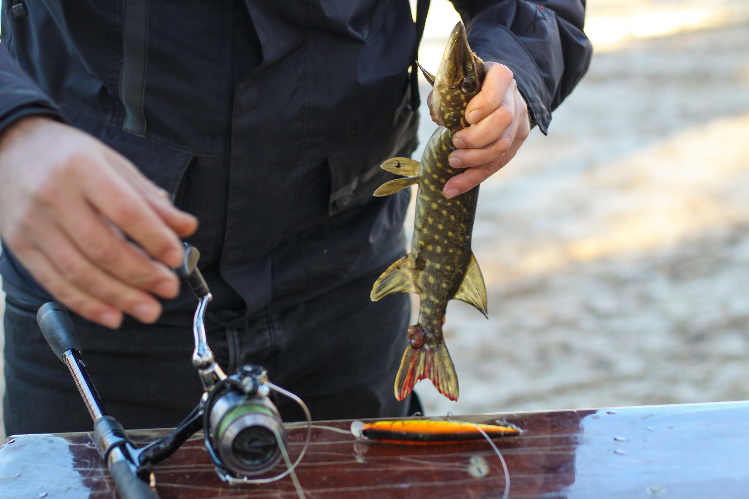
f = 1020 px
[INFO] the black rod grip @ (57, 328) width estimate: 0.020 m
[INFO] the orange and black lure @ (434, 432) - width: 0.016 m
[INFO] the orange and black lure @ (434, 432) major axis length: 0.104 m
